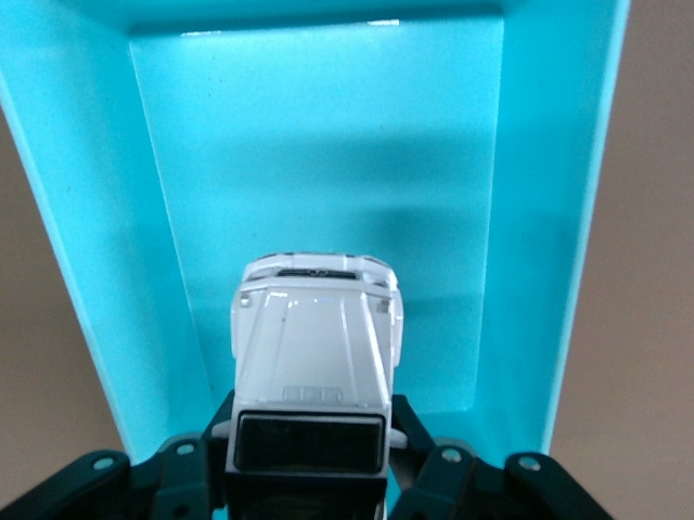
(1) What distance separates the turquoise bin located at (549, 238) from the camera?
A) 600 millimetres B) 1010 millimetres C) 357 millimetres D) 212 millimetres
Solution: D
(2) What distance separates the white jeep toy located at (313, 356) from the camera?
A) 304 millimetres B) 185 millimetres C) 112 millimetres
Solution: C
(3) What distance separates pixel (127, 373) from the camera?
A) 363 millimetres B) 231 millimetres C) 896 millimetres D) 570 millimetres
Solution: B
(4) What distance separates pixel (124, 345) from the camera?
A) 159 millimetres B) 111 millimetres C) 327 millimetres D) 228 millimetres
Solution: D
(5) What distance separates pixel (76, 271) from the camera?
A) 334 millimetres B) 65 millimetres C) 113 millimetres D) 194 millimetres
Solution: D
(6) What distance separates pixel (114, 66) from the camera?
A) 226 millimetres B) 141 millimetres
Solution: A
